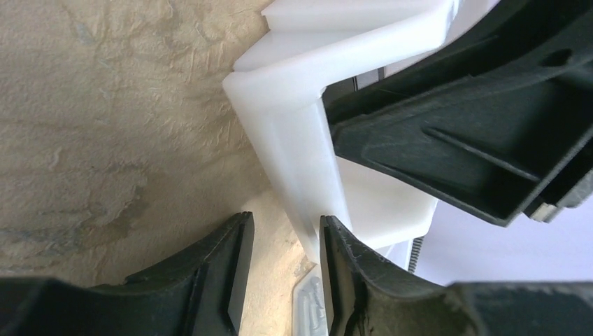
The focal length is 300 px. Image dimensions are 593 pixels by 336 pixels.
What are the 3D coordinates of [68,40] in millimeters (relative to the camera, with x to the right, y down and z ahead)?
(-60, -34, 77)

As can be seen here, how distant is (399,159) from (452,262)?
573mm

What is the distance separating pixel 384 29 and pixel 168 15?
0.232 feet

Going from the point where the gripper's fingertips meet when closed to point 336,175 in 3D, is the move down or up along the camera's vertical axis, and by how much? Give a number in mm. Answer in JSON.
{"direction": "up", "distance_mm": 22}

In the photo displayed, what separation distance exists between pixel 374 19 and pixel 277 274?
0.155 meters

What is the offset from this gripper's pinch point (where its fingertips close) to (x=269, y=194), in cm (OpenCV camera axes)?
(-1.0, -1.1, 2.0)

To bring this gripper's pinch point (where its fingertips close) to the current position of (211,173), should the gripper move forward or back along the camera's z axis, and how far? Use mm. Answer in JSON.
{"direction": "back", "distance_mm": 20}

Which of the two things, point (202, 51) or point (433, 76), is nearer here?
point (202, 51)

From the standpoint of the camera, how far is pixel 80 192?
8.6 cm

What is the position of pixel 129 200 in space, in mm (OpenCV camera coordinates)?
(-58, 10, 100)

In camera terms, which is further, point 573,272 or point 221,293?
point 573,272

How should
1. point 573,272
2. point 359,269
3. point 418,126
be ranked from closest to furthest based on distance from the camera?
point 359,269
point 418,126
point 573,272

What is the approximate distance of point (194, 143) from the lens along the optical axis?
0.385ft

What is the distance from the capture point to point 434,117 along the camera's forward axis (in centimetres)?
11.7

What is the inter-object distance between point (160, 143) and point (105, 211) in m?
0.028

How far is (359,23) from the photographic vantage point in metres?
0.110

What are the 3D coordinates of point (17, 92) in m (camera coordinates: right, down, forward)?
(-0.068, -0.019, 0.071)

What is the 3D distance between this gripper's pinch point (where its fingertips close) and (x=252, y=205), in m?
0.020

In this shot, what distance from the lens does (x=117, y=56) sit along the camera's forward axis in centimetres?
8.8

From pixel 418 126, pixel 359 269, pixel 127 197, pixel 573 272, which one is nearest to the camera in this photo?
pixel 359 269

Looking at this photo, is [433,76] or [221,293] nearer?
[221,293]

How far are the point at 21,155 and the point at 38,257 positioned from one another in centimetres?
2.8

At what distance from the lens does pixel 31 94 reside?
7.3cm

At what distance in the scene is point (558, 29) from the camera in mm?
107

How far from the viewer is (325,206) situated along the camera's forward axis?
135mm

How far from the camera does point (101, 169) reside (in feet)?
0.296

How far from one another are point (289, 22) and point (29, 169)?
0.346 feet
